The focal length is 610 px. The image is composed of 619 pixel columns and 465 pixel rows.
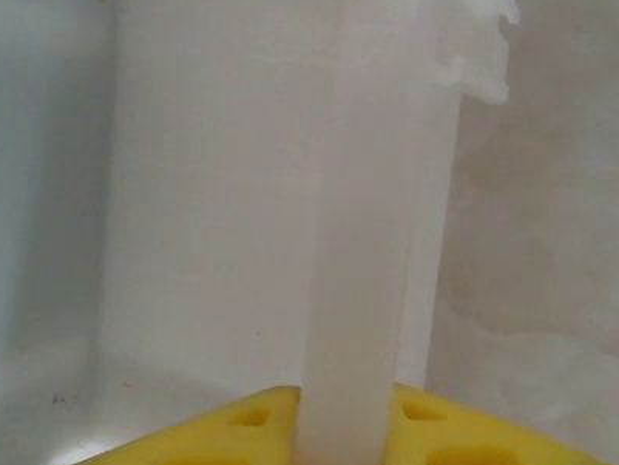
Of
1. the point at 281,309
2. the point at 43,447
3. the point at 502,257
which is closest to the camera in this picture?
the point at 502,257

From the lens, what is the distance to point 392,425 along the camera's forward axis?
0.077 m

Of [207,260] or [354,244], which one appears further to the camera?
[207,260]

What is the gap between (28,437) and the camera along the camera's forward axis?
0.186 metres

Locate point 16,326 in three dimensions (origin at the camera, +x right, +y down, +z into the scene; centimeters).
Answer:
(-8.3, 2.7, 17.6)

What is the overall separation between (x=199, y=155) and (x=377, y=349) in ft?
0.372

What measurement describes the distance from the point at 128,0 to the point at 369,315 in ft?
0.463

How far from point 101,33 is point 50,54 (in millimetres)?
16

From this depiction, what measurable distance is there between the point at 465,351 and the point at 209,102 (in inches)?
3.78

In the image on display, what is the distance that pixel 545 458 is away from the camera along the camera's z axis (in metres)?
0.069

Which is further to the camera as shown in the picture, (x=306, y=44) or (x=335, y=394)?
(x=306, y=44)

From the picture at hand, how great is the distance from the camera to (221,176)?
0.172 meters

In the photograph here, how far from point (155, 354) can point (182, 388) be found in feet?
0.043

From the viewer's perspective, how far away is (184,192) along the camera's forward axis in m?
0.176

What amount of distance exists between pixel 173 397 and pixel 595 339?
0.386ft

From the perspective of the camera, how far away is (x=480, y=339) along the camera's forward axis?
0.500ft

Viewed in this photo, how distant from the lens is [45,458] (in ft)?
0.627

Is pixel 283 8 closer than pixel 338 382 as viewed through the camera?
No

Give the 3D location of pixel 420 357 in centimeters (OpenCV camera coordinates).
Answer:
(2.8, 3.2, 15.7)

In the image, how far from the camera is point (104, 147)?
181 mm

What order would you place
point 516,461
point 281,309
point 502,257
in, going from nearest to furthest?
1. point 516,461
2. point 502,257
3. point 281,309

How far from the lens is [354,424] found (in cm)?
7.4

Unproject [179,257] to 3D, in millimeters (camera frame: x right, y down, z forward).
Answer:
(-38, 7, 179)
